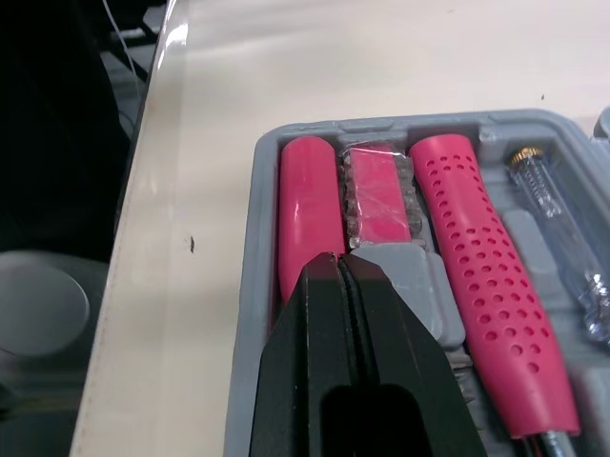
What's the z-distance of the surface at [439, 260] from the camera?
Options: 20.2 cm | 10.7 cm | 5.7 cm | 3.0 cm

10.7 cm

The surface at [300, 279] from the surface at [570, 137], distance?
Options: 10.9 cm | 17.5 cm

10.9 cm

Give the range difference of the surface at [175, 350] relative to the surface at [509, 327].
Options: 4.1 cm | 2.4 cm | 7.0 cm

2.4 cm

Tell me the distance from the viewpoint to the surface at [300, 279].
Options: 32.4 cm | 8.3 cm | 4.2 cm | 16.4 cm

8.3 cm

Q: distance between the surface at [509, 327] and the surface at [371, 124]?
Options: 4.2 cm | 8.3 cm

8.3 cm

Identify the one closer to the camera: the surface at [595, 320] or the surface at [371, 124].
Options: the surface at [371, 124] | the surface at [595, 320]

the surface at [595, 320]

